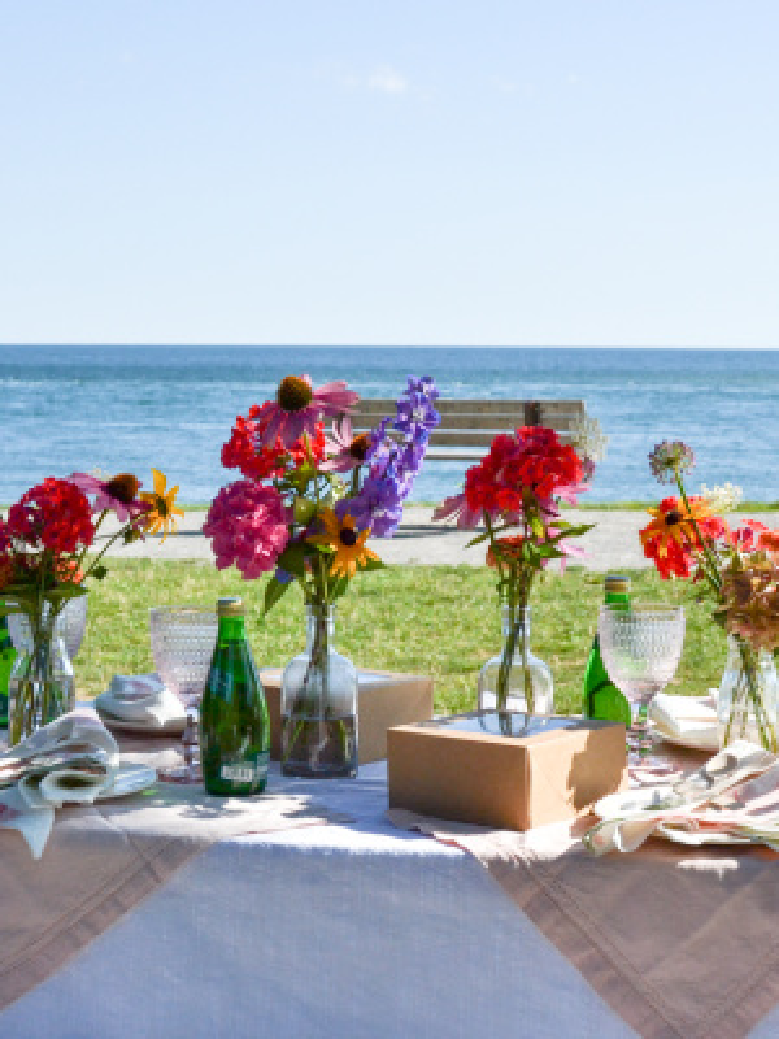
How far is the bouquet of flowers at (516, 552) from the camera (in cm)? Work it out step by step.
Opposite edges: (574, 443), (495, 710)
Physical size ≈ 35.1 cm
Apparent size = √((574 − 495)² + (710 − 443)²) = 278 px
Focal length ≈ 1640 px
Depth = focal length × physical size ÷ apparent size = 1640 × 35.1 ÷ 278 = 207.1 cm
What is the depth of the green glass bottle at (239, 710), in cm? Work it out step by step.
Opposite edges: (235, 598), (235, 797)
Physical size ≈ 24.2 cm
Apparent size = 797 − 598 = 199 px
Depth = focal length × physical size ÷ apparent size = 1640 × 24.2 ÷ 199 = 199.4 cm
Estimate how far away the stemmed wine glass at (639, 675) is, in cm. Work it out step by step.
Opposite edges: (638, 605), (636, 771)
Physical size ≈ 21.2 cm
Apparent size = √((638 − 636)² + (771 − 605)²) = 166 px
Depth = focal length × physical size ÷ apparent size = 1640 × 21.2 ÷ 166 = 209.4 cm
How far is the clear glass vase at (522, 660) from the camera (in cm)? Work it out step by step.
Opposite edges: (507, 605), (507, 711)
Physical size ≈ 13.6 cm
Apparent size = 711 − 605 = 106 px
Depth = focal length × physical size ÷ apparent size = 1640 × 13.6 ÷ 106 = 210.4 cm
